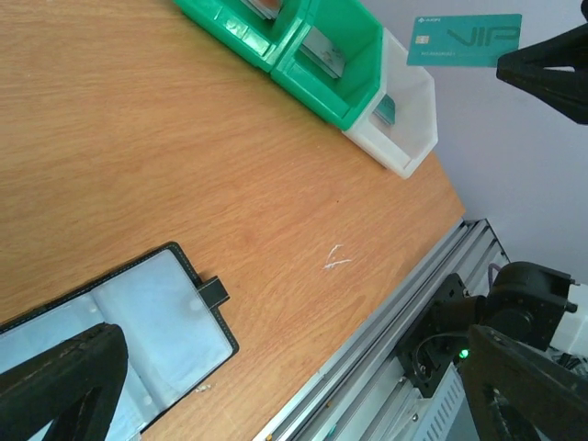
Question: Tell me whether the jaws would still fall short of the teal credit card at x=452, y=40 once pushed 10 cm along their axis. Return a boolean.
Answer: true

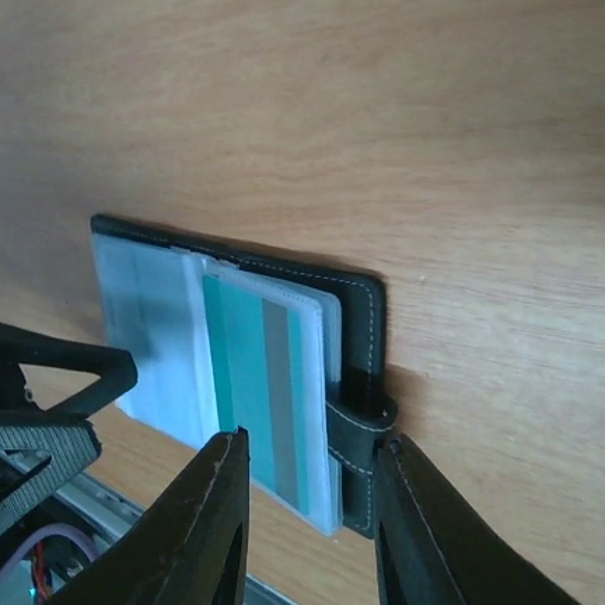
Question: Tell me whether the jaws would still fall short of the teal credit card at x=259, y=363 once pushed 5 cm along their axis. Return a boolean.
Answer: true

